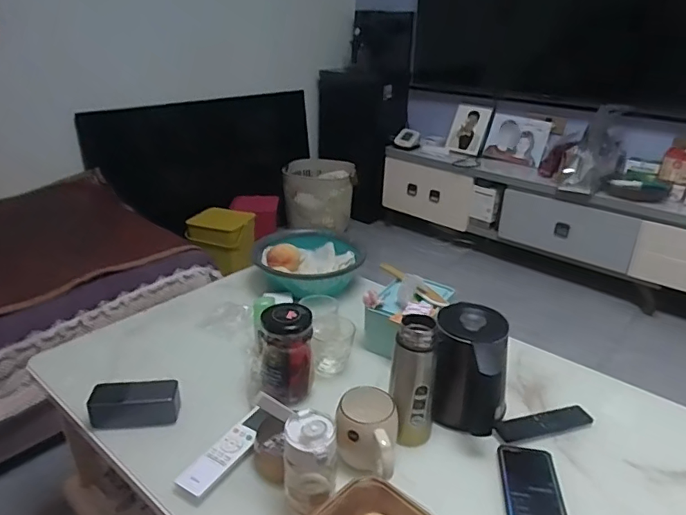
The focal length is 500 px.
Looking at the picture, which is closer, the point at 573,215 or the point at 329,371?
the point at 329,371

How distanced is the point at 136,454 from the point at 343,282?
548 mm

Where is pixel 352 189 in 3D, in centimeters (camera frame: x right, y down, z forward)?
(5.2, -35.2, 260.0)

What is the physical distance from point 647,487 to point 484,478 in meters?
0.23

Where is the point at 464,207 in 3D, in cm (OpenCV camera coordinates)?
(57.0, -23.3, 234.6)

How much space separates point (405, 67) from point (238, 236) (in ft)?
4.44

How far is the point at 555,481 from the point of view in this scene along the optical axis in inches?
27.40

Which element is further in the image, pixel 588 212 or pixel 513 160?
pixel 513 160

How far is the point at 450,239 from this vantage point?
2.54 metres

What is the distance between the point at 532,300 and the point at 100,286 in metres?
1.68

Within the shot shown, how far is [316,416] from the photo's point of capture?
62.7 cm

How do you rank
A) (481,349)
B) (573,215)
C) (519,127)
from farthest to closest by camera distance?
(519,127)
(573,215)
(481,349)

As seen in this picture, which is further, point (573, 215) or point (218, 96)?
point (218, 96)

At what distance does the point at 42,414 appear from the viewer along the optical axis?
1113 mm

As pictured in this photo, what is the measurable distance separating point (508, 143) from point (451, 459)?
190.9 centimetres

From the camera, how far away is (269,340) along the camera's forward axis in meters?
0.80

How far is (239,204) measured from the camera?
229.7 cm

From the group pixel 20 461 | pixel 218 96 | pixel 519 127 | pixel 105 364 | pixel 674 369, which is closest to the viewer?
pixel 105 364

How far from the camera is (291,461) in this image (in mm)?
645

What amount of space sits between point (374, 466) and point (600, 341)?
5.352ft

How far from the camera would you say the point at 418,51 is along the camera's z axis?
262.0 cm

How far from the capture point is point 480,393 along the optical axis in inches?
29.38

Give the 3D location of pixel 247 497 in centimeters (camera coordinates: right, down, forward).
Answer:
(-13.2, 33.1, 69.2)
